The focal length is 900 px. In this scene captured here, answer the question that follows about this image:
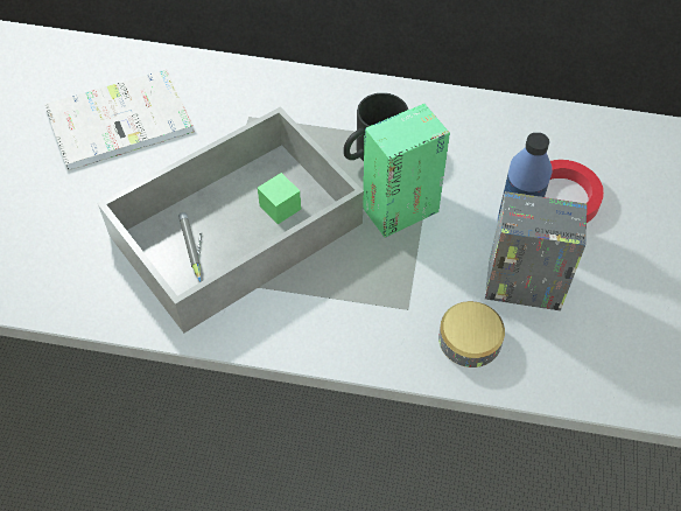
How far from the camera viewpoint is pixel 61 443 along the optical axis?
6.682 feet

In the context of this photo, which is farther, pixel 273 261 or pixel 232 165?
pixel 232 165

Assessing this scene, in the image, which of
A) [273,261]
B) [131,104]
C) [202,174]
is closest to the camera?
[273,261]

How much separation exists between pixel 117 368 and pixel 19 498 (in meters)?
0.353

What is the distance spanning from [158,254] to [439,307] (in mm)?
399

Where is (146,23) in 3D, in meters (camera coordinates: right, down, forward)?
(-0.410, -0.489, 1.909)

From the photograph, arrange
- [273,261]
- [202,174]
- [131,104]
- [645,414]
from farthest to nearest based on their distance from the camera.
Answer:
[131,104] → [202,174] → [273,261] → [645,414]

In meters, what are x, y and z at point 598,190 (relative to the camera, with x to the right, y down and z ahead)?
(0.381, -0.095, 1.303)

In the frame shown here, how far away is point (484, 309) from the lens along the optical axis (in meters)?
1.175

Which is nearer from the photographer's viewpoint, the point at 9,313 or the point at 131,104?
the point at 9,313

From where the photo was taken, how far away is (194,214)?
1306 mm

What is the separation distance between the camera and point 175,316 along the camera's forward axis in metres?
1.183

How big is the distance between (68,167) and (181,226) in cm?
21.9

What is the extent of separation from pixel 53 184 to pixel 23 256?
12.8 cm

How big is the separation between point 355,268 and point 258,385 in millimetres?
931

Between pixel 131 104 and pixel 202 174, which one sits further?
pixel 131 104

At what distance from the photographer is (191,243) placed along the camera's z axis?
1.256m

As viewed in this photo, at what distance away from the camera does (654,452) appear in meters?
2.013

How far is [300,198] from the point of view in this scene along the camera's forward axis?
128.9 centimetres

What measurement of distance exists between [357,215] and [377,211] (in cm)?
2.9

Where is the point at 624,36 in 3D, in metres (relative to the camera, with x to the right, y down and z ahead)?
(0.544, -0.419, 1.688)

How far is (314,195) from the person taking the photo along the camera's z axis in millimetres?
1325

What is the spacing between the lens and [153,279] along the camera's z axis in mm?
1174
